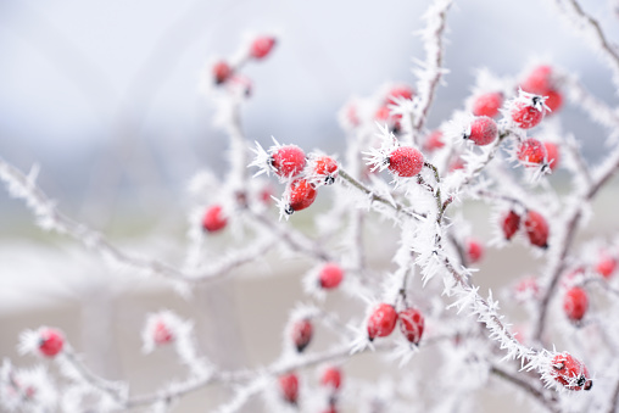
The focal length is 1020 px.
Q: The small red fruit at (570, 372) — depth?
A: Somewhere near 0.34 metres.
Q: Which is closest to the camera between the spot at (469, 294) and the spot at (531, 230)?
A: Looks like the spot at (469, 294).
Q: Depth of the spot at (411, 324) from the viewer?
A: About 0.38 metres.
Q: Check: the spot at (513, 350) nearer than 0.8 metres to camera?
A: yes
